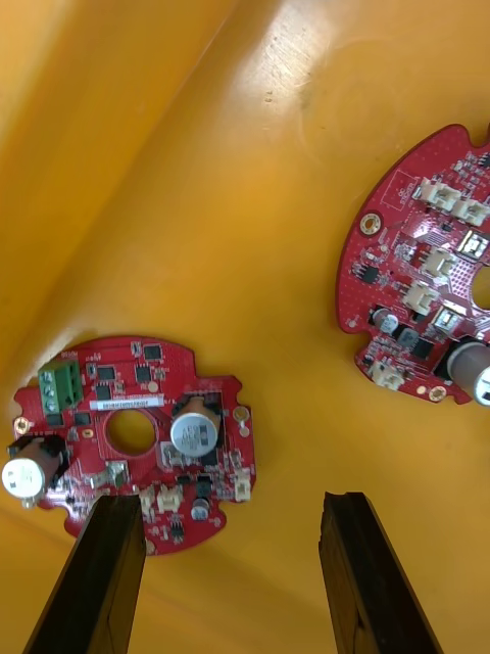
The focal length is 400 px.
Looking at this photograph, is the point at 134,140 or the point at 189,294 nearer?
the point at 134,140

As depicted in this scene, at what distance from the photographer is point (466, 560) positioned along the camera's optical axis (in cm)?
18.0

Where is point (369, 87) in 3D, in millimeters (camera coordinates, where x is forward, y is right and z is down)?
(117, 39, -68)

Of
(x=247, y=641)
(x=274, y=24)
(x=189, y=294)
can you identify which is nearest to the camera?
(x=274, y=24)

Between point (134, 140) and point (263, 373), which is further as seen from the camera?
point (263, 373)

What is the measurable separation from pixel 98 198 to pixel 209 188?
3.5 cm

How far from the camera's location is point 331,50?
11.4cm

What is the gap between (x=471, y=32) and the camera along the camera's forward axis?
0.111 meters

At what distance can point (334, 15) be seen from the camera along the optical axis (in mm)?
112

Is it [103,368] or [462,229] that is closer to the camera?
[462,229]

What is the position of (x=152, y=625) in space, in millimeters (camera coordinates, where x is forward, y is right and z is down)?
(184, -38, 144)

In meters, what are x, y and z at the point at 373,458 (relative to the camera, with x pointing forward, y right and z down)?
(0.161, 0.056, 0.057)

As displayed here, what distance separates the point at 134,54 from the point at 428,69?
84 mm

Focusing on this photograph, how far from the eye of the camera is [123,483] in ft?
0.500

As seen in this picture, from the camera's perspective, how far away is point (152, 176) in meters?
0.128

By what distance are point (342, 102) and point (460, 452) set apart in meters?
0.138

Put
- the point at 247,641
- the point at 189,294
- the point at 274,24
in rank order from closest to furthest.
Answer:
1. the point at 274,24
2. the point at 189,294
3. the point at 247,641

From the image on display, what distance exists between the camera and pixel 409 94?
0.117 m

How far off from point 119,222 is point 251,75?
0.061 metres

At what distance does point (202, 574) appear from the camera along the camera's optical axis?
18.9 cm

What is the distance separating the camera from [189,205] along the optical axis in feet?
0.429

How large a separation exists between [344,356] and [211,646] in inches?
6.42

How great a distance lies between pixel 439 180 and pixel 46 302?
5.25 inches
